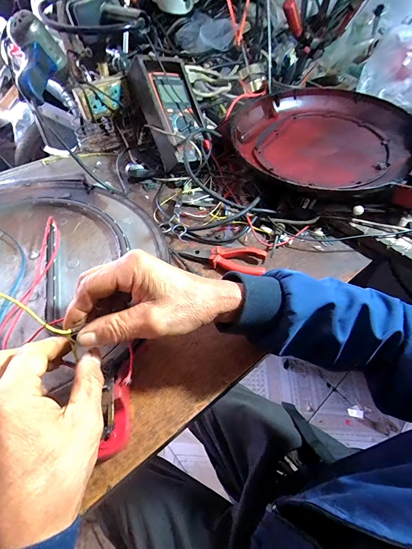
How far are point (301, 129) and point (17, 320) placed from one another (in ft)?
2.060

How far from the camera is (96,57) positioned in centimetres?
55.3

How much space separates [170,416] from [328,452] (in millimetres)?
366

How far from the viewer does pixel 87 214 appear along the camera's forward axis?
0.395 metres

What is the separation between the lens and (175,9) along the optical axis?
79.2 centimetres

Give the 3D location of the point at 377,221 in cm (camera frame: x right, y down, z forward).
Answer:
(28.3, -8.7, 46.9)

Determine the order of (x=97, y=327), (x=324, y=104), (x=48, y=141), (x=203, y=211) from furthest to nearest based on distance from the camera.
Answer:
(x=48, y=141)
(x=324, y=104)
(x=203, y=211)
(x=97, y=327)

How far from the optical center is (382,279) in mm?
461

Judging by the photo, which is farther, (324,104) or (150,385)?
(324,104)

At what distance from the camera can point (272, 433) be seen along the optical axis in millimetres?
551

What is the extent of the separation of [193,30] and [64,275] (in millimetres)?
839

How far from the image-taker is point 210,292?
0.258m

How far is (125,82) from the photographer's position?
56.8cm

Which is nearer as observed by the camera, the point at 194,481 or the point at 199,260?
the point at 199,260

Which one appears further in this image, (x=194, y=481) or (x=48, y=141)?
(x=48, y=141)

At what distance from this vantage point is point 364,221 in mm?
472

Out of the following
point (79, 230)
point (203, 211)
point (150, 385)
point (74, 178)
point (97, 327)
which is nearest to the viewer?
point (97, 327)

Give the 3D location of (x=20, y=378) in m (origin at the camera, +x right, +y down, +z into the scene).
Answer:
(-0.119, 0.067, 0.183)

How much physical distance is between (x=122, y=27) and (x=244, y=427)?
752mm

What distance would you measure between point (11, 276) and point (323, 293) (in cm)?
34.9

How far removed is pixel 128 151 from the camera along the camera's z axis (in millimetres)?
634

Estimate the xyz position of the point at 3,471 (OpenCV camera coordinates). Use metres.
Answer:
(-0.114, 0.111, 0.160)

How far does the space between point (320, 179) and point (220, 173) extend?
191mm
